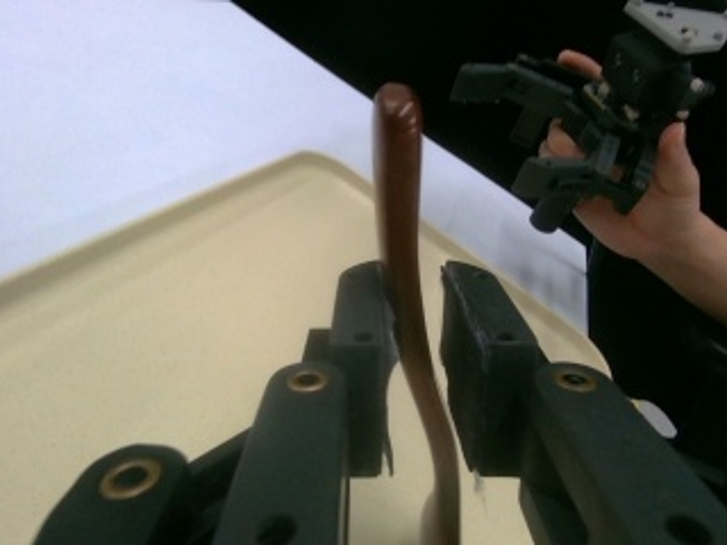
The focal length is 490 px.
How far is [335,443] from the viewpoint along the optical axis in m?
0.058

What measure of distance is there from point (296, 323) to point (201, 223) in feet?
0.244

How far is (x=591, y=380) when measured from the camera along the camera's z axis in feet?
0.231

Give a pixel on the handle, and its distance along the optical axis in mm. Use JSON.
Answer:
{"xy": [398, 171], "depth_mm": 79}

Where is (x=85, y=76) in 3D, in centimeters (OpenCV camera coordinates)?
(-17.6, -12.5, 31.1)

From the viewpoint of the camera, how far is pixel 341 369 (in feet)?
0.246

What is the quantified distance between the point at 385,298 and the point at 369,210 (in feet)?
0.913

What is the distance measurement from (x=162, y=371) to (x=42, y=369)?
1.53 inches

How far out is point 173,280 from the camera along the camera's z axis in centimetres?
22.1

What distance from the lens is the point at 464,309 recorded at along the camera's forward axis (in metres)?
0.088

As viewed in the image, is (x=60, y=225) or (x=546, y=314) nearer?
(x=60, y=225)

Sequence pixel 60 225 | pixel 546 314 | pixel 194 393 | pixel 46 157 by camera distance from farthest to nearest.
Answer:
pixel 546 314, pixel 46 157, pixel 60 225, pixel 194 393

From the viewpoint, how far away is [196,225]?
0.255m

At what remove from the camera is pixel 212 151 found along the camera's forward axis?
0.322 meters

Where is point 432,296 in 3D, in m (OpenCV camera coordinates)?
(0.044, 0.015, 0.316)

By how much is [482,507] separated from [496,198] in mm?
365

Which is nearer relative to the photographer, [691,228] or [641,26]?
[641,26]

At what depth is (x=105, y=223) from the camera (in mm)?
231
